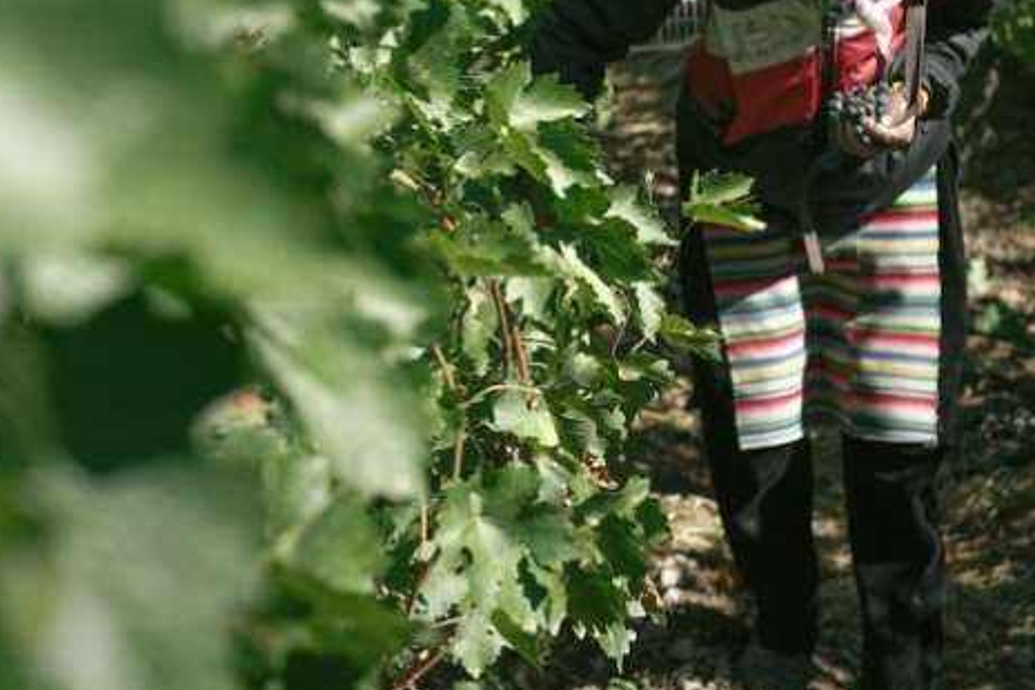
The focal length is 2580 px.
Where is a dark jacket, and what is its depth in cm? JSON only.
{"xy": [766, 5], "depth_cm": 322.3}
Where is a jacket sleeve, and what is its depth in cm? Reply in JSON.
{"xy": [964, 12], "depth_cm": 338.7}
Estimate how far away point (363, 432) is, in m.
1.590
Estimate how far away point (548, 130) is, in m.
2.453
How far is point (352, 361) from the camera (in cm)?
159.7
